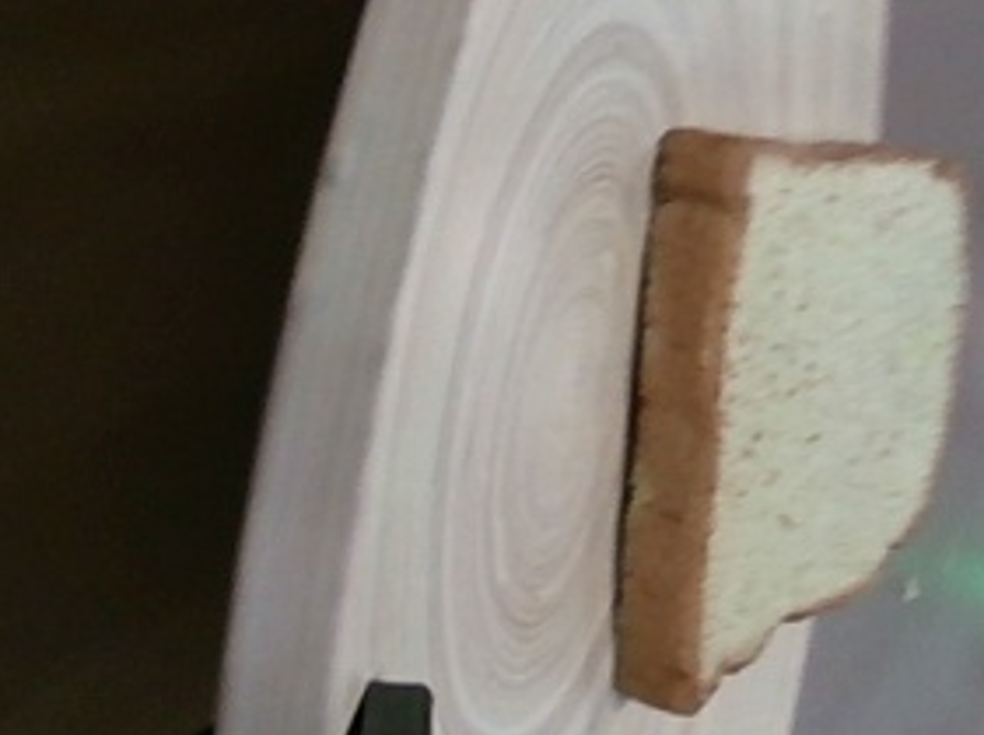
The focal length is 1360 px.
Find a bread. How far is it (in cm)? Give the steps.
Location: (810, 267)
Endpoints: (774, 626), (818, 145)
Span in the image = sqrt((818 - 774)^2 + (626 - 145)^2) = 483 px
Real span: about 9.5 cm
Distance from the camera = focal length * real span / span in the image = 1360 * 9.5 / 483 = 26.7 cm
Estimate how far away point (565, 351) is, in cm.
21.1
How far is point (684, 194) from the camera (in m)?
0.233
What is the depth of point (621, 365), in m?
0.236
